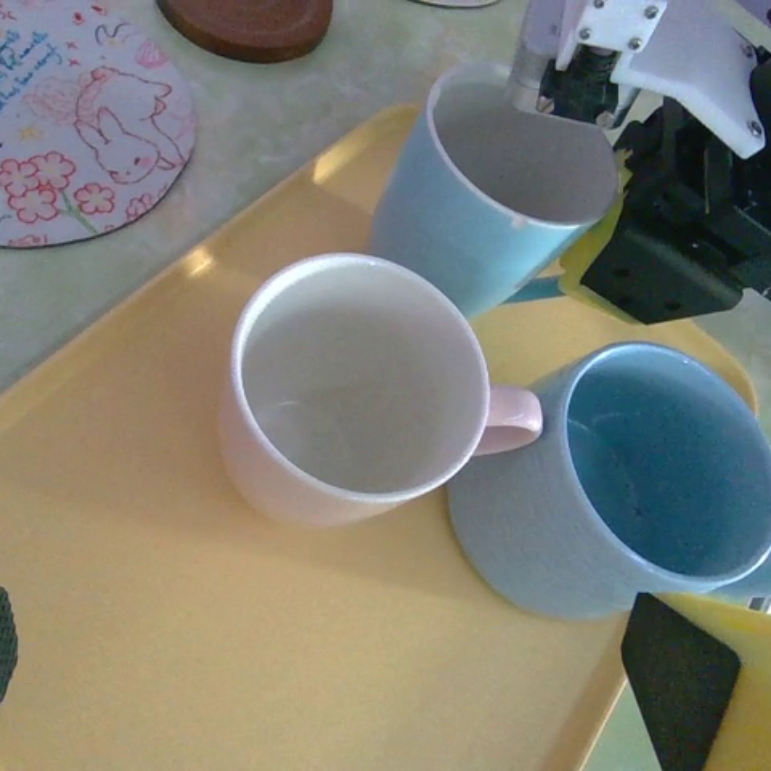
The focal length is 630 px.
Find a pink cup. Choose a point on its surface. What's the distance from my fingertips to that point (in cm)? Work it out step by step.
Where the fingertips would meet: pixel (315, 582), depth ≈ 9.5 cm
Pink cup: pixel (349, 387), depth ≈ 26.6 cm
Forward = object depth - fingertip depth = 26.6 - 9.5 = 17.1 cm
Right of the fingertips ≈ 1.6 cm
Down from the fingertips ≈ -2.9 cm
Straight-line distance = sqrt(forward^2 + right^2 + down^2) = sqrt(17.1^2 + 1.6^2 + (-2.9)^2) = 17.4 cm
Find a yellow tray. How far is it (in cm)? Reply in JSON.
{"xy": [118, 596], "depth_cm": 24.3}
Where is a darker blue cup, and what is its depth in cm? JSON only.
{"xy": [630, 484], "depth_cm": 30.5}
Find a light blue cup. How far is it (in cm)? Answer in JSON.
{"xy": [477, 211], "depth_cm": 22.4}
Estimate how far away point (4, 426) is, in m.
0.255
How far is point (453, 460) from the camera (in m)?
0.188
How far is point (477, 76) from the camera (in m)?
0.237
